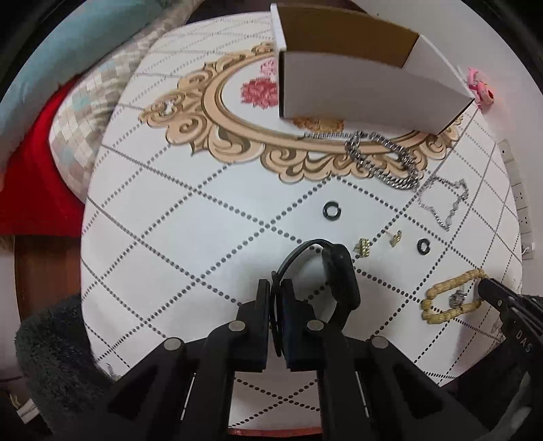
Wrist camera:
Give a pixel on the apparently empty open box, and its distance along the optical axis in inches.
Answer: (x=357, y=91), 4.9 inches
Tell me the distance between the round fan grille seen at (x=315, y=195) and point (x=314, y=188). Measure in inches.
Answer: No round fan grille in view, so I can't say.
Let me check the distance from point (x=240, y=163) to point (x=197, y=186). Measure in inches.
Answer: 1.5 inches
